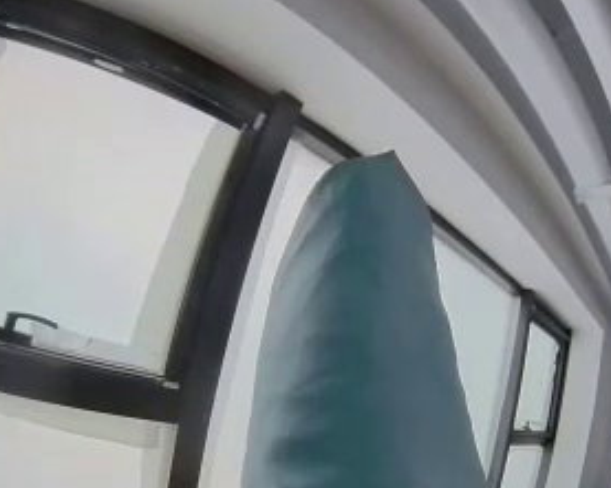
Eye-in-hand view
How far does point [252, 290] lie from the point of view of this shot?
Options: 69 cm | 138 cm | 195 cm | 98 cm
98 cm
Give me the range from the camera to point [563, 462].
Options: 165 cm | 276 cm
165 cm
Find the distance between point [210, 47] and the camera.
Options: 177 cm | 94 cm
94 cm
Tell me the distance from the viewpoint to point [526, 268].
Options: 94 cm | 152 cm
152 cm
